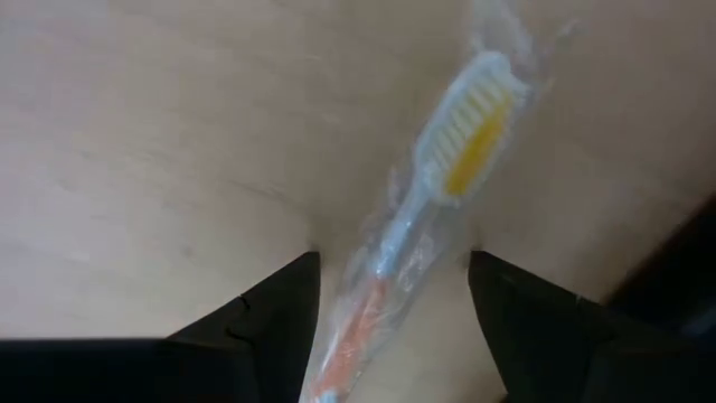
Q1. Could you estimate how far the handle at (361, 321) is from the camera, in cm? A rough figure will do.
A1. 13

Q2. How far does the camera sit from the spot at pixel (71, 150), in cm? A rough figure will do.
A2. 10

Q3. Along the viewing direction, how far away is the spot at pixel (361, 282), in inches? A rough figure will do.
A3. 5

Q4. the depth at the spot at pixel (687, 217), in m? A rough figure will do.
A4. 0.11

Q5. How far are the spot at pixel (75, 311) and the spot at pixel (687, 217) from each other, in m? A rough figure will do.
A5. 0.21

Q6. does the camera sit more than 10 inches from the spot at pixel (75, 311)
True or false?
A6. False.

